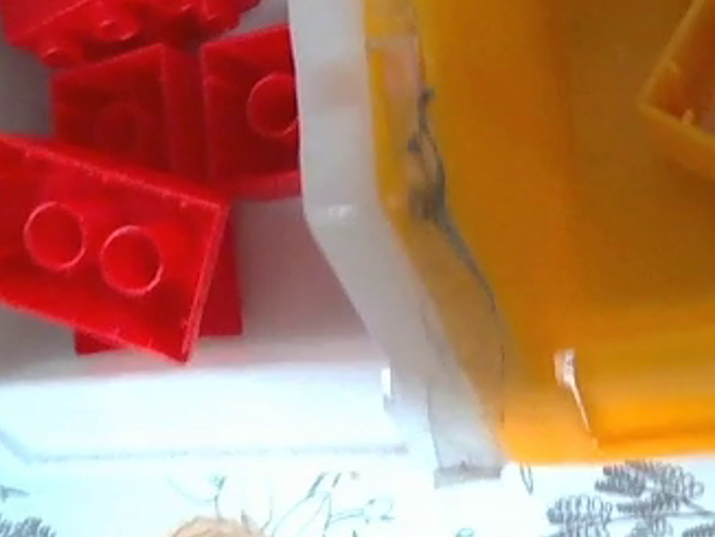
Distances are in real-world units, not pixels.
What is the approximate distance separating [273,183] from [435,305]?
0.076 meters

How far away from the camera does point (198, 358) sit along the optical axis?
0.161 meters

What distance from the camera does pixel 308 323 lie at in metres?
0.194

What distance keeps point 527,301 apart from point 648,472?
0.065 meters

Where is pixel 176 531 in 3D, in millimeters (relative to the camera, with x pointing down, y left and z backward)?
(64, 44, -211)

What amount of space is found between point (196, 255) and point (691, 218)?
9.3 cm

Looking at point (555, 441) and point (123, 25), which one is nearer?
point (555, 441)

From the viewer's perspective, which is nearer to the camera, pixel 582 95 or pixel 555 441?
pixel 555 441

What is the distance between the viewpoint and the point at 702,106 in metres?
0.130

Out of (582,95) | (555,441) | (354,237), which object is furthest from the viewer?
(582,95)

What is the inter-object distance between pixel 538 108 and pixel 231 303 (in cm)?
8.2

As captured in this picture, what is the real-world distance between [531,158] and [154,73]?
0.300 ft

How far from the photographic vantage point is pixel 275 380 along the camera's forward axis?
0.149 metres

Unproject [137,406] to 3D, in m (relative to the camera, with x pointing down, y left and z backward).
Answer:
(0.026, 0.042, -0.166)

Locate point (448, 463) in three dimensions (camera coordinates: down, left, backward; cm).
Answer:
(3.3, -1.5, -14.1)

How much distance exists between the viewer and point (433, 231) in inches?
4.01

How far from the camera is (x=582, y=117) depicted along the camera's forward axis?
163 mm

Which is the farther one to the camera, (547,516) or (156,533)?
(156,533)

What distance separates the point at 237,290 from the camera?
0.634ft

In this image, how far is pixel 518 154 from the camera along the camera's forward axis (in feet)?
0.421

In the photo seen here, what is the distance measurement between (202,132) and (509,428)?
0.315ft

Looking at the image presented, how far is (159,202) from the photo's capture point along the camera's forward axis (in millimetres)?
163

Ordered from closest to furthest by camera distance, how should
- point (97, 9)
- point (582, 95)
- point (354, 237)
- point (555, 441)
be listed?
point (354, 237) < point (555, 441) < point (582, 95) < point (97, 9)
